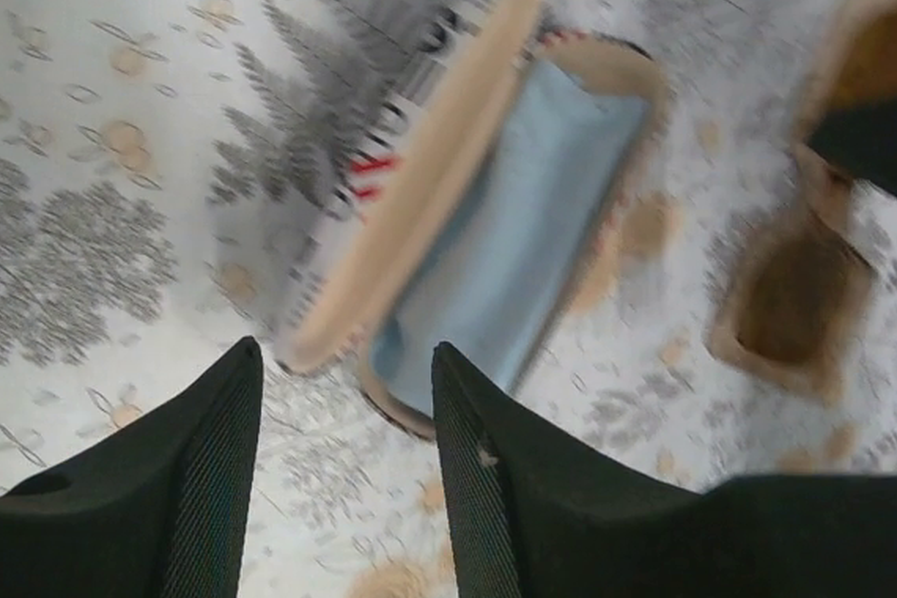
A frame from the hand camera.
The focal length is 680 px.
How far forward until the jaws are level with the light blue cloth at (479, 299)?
The light blue cloth at (479, 299) is 63 mm ahead.
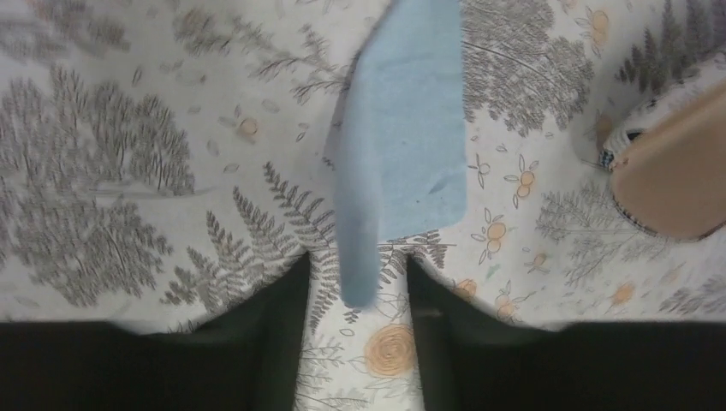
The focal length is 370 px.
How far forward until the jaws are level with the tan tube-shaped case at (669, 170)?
The tan tube-shaped case at (669, 170) is 77 mm ahead.
